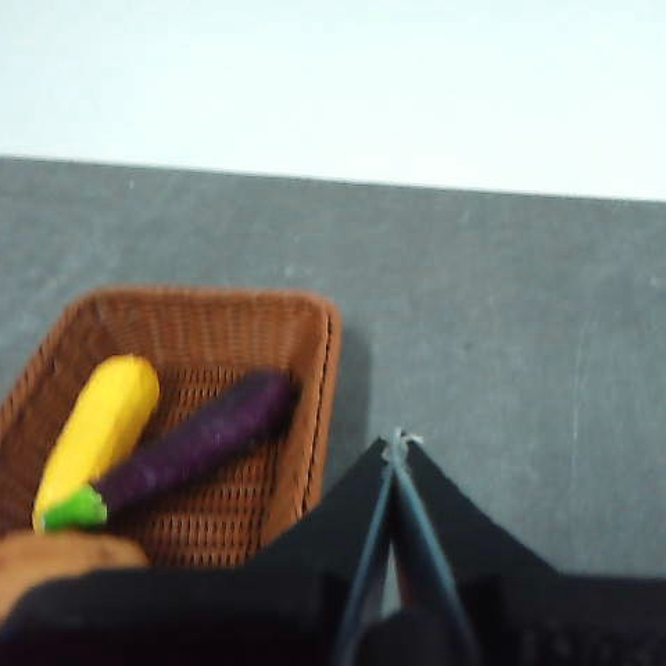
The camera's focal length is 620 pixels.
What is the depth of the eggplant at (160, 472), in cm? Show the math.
Actual span ≈ 15.4 cm
Endpoints: (81, 526), (294, 383)
Span in the image = √((294 − 81)² + (526 − 383)²) = 257 px
Depth = focal length × actual span ÷ span in the image = 620 × 15.4 ÷ 257 = 37.2 cm
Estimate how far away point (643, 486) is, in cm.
43.8
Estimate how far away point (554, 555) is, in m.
0.392
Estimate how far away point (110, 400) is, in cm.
39.3
